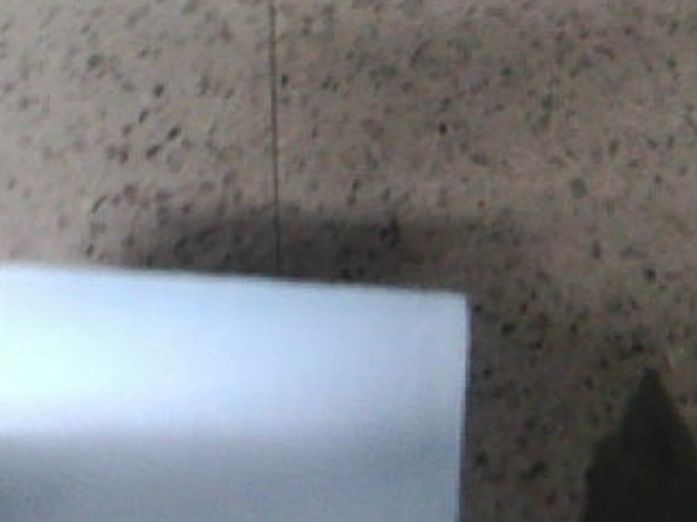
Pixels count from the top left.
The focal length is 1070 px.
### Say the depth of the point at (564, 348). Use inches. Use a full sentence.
The range from the camera to the point at (564, 348) is 7.5 in.

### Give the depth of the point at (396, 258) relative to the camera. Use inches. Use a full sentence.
Judging by eye, the point at (396, 258) is 7.5 in from the camera.

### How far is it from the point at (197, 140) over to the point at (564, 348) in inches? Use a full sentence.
The point at (197, 140) and the point at (564, 348) are 2.9 in apart.

